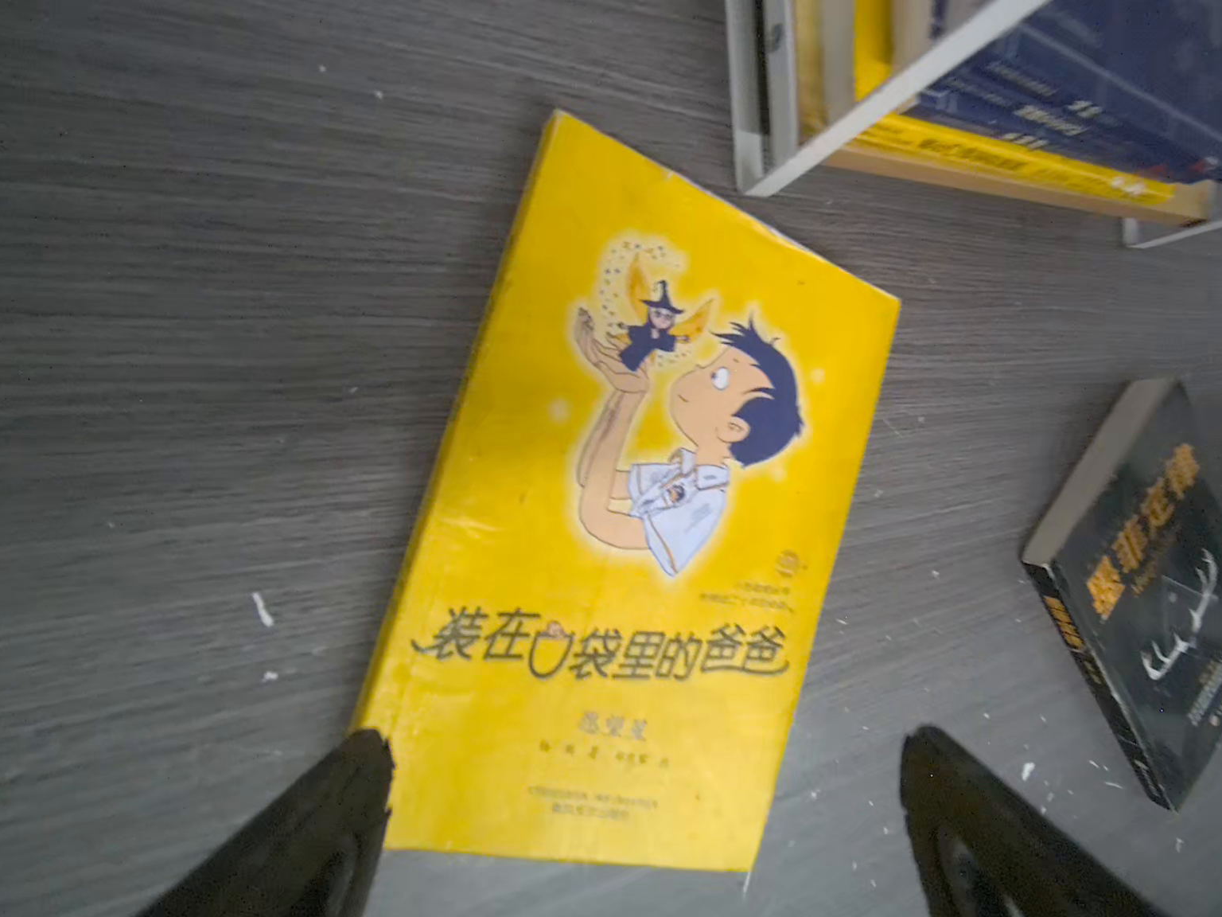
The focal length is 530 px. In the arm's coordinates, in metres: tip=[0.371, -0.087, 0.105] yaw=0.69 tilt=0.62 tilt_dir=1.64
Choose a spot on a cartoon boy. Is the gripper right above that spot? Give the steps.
Cartoon boy: at (627, 496)
Where the gripper would land: (537, 638)
Error right in the picture ~ 0.030 m
Error up in the picture ~ 0.040 m
Picture right, in the arm's axes = (cos(yaw), sin(yaw)) = (cos(0.69), sin(0.69)) = (0.771, 0.637)
Picture up, in the arm's axes = (-sin(yaw), cos(yaw)) = (-0.637, 0.771)
Move = error right * picture right + error up * picture up = 0.030 * (0.771, 0.637) + 0.040 * (-0.637, 0.771) = (-0.002, 0.050) m
Goal = tip + move = (0.371, -0.087) + (-0.002, 0.050) = (0.369, -0.037) m
Distance to move = sqrt((-0.002)**2 + 0.050**2) = 0.050 m
Lined up (within 0.02 m)? 0.050 >= 0.02, so no
